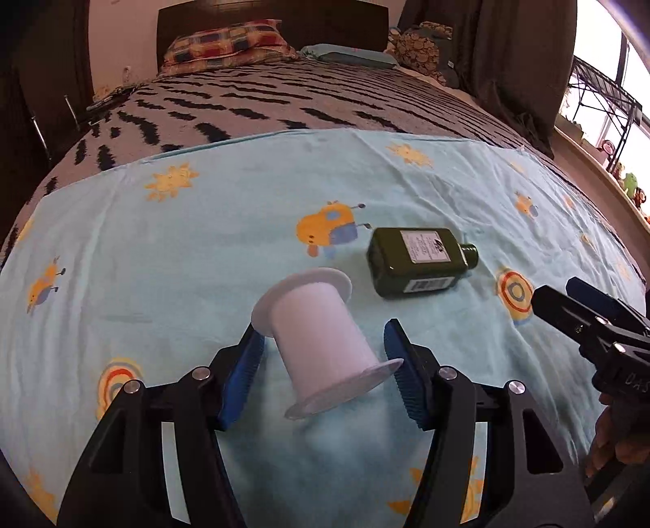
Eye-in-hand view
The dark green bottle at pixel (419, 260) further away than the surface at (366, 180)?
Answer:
no
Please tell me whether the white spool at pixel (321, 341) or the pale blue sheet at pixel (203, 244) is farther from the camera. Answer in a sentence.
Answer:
I'd go with the pale blue sheet.
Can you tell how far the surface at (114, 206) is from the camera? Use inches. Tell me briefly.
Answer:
7.5 inches from the camera.
